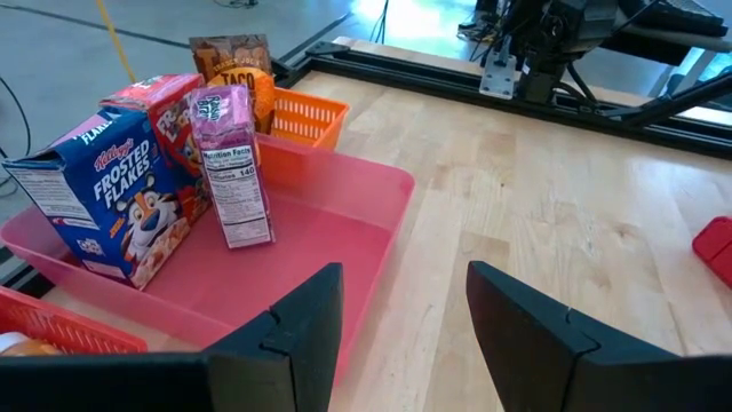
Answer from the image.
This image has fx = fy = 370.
Relative to the red box @ 156,96, how far left/right, up/down and forward/back is the purple packet @ 222,120, using the camera's directions? [centimeters] Count right and up and forward as positive. Answer: +5.8, -2.3, -1.9
Would translating the gripper in the image's +x direction increase its horizontal distance from the pink tray @ 339,207? Answer yes or no. Answer: yes
To end up at the purple packet @ 222,120, does the pink tray @ 339,207 have to move farther from the camera or closer to it? Answer: closer
To bring the pink tray @ 339,207 over to the red box @ 156,96, does the robot need to move it down or up in the image? Answer: up
